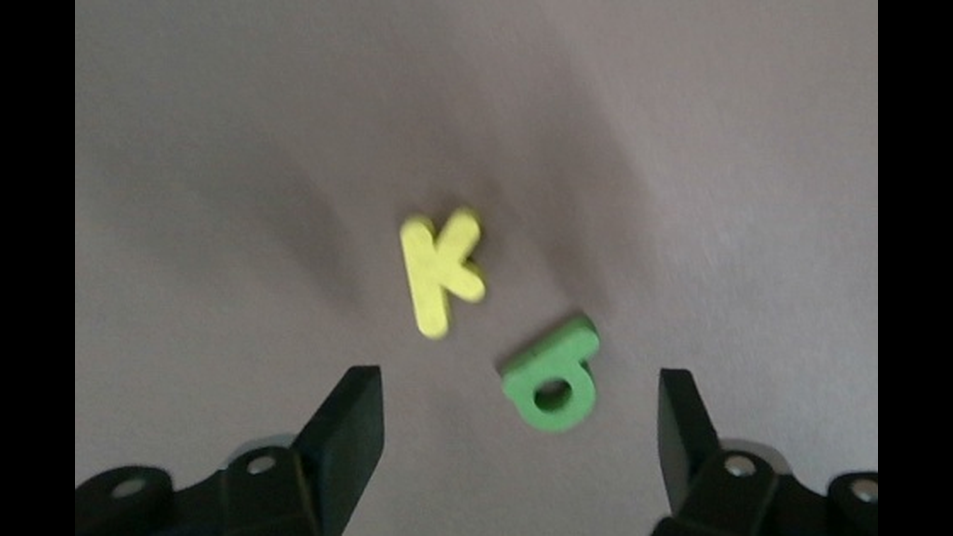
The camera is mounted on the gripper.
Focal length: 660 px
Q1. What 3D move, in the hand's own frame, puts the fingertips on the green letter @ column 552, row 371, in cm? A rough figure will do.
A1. 1 right / 0 up / 3 forward

